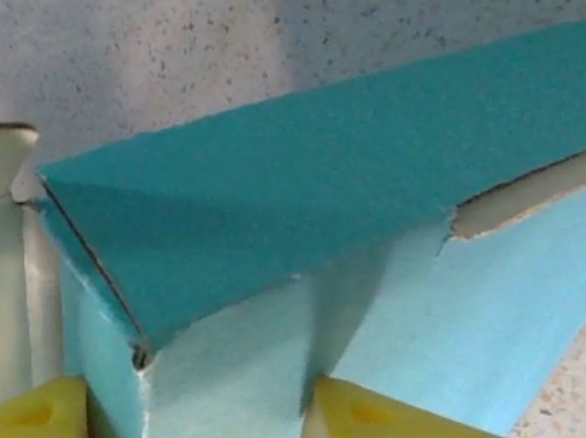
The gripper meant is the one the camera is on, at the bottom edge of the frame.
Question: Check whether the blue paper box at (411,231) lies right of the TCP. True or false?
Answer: True.

